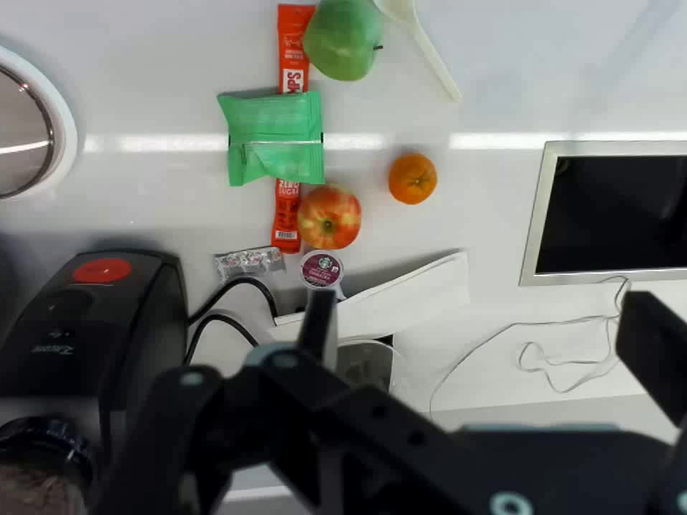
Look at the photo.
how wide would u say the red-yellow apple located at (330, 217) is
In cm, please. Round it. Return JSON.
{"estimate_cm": 6}
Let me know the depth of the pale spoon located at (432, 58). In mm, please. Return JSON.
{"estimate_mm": 517}
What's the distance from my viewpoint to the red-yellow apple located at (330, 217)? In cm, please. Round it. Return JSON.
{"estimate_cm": 53}
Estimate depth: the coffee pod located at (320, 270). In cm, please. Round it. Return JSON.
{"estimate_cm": 56}
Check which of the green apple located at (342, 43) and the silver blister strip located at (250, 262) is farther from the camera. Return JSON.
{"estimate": "silver blister strip"}
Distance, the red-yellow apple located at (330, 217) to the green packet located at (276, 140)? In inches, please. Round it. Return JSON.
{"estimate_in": 4}
